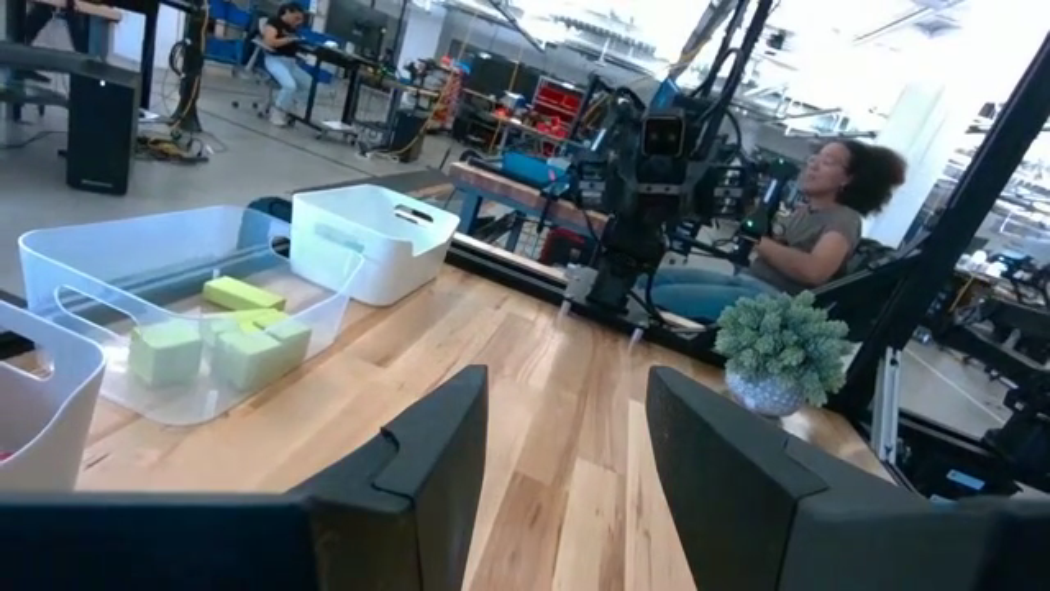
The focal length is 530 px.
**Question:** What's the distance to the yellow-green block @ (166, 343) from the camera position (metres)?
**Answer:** 0.291 m.

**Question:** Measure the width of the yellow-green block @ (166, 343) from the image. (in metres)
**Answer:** 0.041 m.

